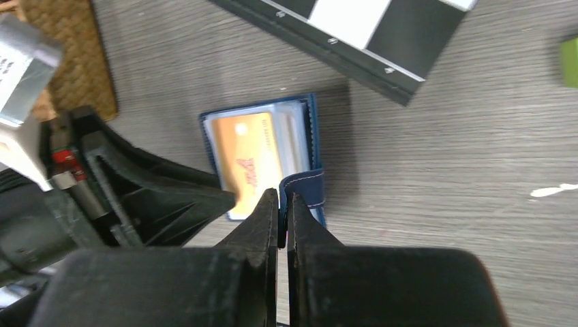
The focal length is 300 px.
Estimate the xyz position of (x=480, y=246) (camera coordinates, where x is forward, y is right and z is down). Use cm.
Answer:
(20.1, 13.1, 5.7)

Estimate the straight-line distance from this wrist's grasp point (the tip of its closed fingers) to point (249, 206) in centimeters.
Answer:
10.8

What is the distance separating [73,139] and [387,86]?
0.567ft

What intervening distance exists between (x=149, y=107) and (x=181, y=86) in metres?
0.047

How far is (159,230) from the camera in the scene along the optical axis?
0.674ft

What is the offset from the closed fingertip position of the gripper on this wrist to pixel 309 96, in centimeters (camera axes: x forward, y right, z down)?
(5.6, 1.6, -6.4)

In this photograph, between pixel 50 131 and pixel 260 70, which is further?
pixel 260 70

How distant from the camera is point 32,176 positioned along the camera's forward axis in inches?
5.53

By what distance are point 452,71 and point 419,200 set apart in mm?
88

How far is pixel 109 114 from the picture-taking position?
29.0 cm

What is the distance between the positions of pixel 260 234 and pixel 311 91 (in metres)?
0.149

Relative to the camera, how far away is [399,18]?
149mm

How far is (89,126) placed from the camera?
0.597 ft

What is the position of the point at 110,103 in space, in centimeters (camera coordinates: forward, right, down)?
(28.7, -17.7, -6.0)

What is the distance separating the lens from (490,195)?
0.190 m

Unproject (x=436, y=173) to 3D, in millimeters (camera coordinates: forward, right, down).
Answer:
(198, 99, 6)

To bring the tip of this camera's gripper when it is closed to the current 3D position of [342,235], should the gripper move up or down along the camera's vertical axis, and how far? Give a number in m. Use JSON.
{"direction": "down", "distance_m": 0.041}

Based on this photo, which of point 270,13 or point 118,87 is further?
point 118,87

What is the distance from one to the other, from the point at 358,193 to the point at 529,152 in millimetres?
108

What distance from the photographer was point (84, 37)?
0.264 meters

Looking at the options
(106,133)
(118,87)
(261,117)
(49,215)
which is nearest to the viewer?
(49,215)

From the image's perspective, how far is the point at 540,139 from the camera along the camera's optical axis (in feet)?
0.561

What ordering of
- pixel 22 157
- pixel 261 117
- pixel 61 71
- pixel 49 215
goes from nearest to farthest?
pixel 22 157 → pixel 49 215 → pixel 261 117 → pixel 61 71

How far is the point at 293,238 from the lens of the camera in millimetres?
87

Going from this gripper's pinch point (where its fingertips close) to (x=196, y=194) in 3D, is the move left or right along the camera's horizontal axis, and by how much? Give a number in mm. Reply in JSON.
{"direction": "left", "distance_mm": 63}

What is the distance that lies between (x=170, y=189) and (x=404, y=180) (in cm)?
16.0

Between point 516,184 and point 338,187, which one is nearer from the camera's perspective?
point 516,184
